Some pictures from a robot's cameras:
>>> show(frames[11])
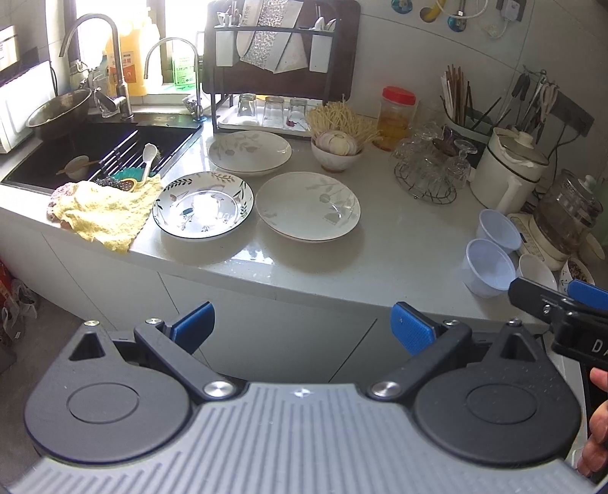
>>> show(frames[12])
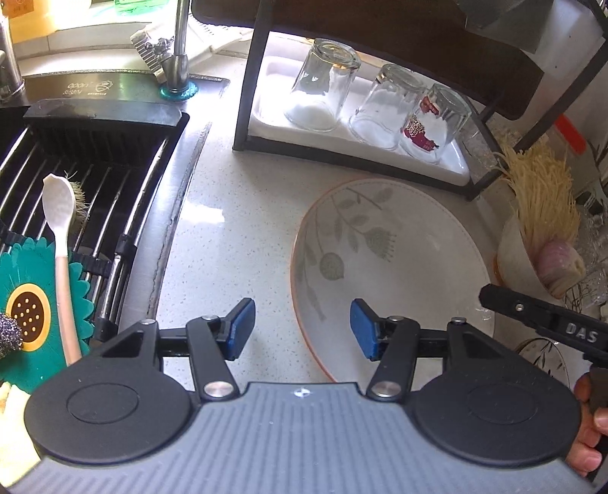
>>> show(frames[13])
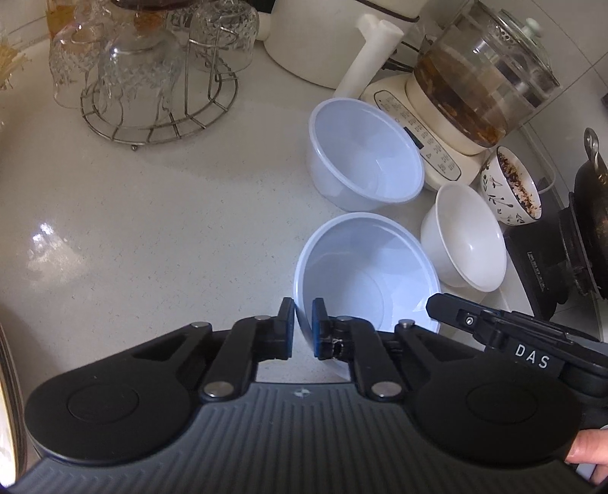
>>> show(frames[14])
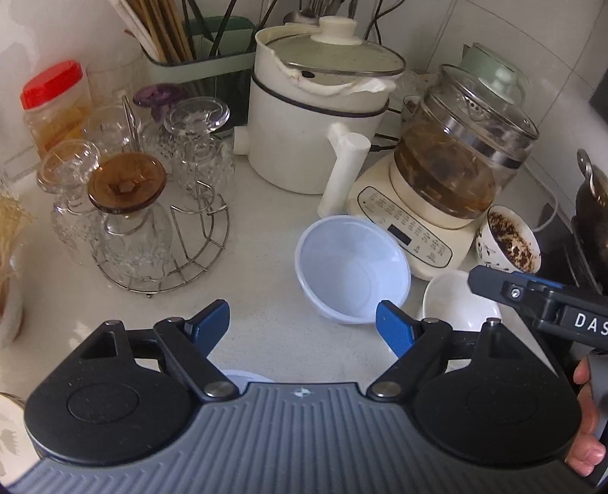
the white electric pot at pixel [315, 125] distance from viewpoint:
28.2 cm
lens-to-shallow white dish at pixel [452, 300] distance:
31.5 cm
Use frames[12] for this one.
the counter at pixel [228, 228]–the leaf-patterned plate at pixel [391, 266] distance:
13.8 cm
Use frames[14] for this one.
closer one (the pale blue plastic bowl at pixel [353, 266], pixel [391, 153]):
the pale blue plastic bowl at pixel [353, 266]
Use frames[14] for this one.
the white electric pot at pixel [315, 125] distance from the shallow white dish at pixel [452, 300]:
26.3 cm
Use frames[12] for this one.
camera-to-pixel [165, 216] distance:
20.1 cm
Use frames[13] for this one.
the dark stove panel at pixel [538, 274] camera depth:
35.5 cm
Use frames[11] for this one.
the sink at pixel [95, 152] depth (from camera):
85.4 cm
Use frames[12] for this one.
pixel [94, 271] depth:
23.3 cm
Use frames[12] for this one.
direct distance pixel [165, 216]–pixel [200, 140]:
8.7 cm
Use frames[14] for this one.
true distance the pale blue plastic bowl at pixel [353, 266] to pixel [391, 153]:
21.0 cm
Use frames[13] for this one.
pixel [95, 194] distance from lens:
18.5 cm
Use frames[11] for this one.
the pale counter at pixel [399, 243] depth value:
51.0 cm
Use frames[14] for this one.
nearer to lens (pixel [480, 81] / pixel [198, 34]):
pixel [480, 81]
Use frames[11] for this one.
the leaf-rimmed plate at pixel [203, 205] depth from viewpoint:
51.0 cm
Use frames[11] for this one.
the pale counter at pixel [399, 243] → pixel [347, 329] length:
18.7 cm
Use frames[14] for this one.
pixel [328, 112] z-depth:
26.9 cm
